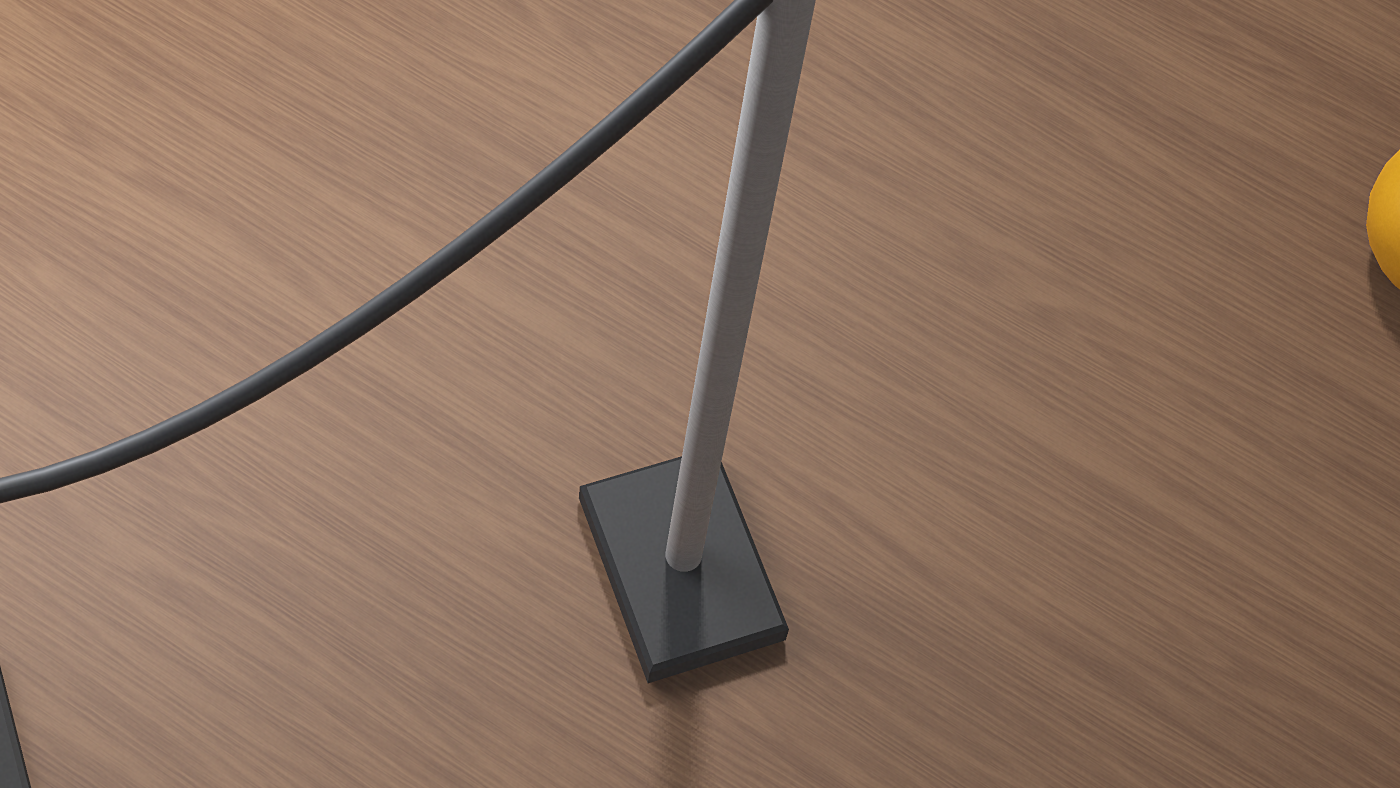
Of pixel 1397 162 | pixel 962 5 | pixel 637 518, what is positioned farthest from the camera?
pixel 962 5

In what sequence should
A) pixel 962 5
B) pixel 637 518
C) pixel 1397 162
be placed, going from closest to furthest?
pixel 637 518
pixel 1397 162
pixel 962 5

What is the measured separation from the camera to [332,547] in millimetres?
942

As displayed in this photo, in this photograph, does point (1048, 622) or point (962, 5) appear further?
point (962, 5)

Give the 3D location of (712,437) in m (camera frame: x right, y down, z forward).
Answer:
(0.004, 0.015, 0.832)

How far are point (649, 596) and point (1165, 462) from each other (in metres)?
0.219

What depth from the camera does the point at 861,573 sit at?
3.132ft

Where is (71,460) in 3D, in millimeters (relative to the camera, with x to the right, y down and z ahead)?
(-180, 19, 707)

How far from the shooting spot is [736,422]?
0.980 m

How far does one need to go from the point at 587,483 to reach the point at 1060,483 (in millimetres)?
187

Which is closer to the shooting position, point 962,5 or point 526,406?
point 526,406

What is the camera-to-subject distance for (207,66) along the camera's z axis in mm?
1037

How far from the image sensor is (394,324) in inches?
38.90

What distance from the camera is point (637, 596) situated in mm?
927

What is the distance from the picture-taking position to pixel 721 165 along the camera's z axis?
3.396 feet

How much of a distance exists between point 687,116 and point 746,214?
1.138ft

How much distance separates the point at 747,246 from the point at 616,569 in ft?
0.792

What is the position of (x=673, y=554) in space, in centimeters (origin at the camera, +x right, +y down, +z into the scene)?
(-1.0, 6.0, 92.3)

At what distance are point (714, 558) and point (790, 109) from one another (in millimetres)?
308

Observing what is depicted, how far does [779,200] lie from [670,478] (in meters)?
0.145

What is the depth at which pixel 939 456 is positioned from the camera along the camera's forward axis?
98.1cm

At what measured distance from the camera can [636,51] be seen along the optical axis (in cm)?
105.8
